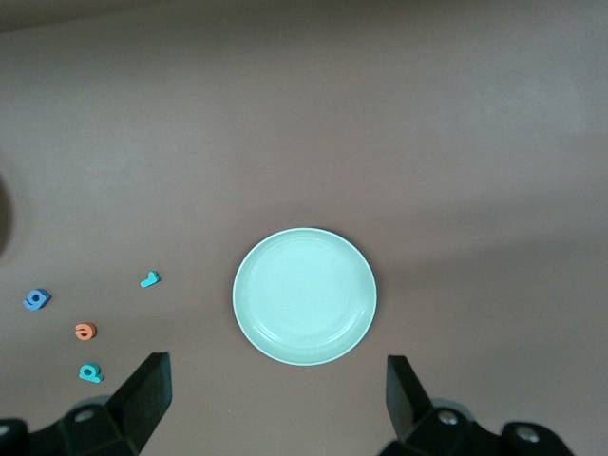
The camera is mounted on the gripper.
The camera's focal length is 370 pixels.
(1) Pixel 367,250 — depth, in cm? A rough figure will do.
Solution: 52 centimetres.
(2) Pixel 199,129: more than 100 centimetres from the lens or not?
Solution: No.
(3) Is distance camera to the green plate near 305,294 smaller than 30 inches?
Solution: Yes.
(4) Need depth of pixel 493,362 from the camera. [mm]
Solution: 541 millimetres.
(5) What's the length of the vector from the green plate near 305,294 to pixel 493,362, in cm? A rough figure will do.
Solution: 30 centimetres.
